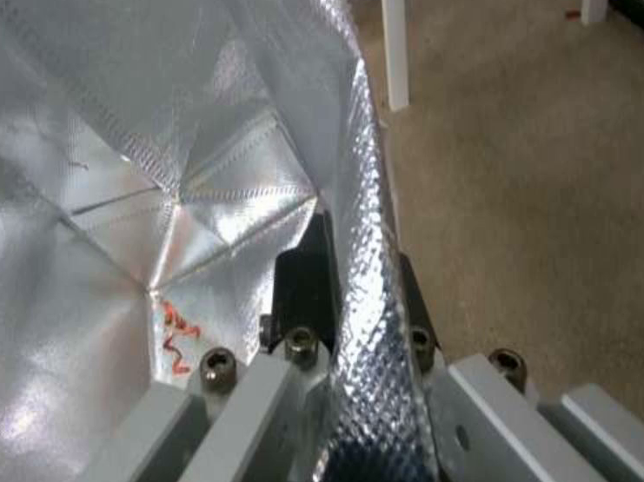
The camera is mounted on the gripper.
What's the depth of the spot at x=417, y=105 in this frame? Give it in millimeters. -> 1148mm
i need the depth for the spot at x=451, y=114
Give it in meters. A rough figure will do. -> 1.09m
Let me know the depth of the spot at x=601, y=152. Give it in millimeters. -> 904mm
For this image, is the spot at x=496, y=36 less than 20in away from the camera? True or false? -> False
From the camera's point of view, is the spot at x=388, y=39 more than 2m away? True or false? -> False
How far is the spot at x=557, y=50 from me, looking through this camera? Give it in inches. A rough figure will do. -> 43in
